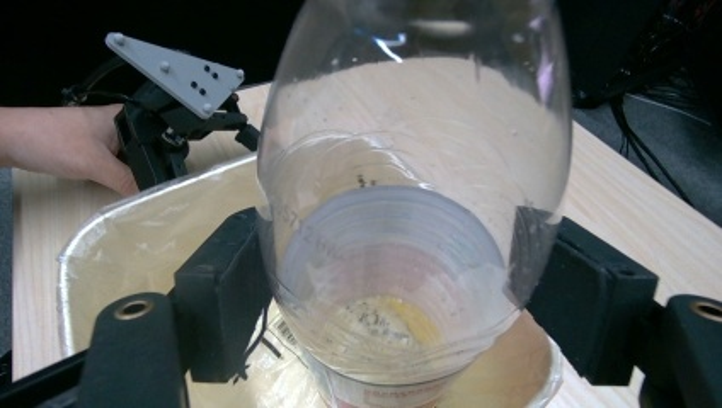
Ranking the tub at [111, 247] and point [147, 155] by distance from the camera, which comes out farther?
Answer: point [147, 155]
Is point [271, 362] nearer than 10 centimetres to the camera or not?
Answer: no
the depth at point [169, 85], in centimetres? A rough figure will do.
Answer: 24 centimetres
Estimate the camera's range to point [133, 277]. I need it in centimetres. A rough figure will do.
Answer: 17 centimetres
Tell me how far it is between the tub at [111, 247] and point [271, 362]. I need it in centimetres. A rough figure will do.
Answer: 14 centimetres
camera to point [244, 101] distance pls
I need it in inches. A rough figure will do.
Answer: 18 inches
